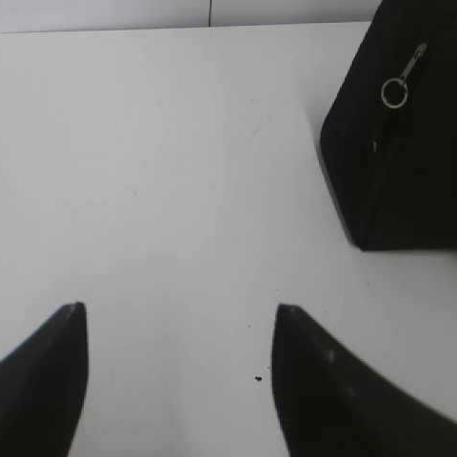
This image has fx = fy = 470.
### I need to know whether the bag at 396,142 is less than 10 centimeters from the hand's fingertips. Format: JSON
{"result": false}

